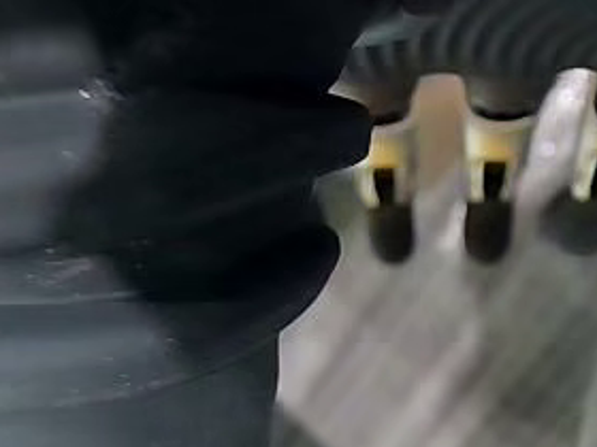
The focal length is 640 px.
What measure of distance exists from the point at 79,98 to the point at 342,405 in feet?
1.997

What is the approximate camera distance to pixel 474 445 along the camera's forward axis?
1.878 feet

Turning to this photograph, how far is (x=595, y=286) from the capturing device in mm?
519

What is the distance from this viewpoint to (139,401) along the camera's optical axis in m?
0.063

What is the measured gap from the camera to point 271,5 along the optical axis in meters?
0.056

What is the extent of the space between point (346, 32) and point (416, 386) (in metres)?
0.568

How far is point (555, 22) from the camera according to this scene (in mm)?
99

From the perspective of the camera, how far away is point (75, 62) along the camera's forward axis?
52 millimetres

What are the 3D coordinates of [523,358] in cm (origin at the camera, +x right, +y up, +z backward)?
(20.1, -12.0, -55.0)

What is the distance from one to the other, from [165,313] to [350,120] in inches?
1.07

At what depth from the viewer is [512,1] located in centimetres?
9.4

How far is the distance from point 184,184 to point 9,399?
0.081 feet

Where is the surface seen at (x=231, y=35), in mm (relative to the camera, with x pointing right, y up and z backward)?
(-5, 14, -56)

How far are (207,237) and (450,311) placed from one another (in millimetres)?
541

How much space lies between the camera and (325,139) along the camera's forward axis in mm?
65

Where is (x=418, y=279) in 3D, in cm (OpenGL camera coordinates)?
(11.1, -5.2, -58.9)

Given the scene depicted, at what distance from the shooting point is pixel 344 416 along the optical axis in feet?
2.060
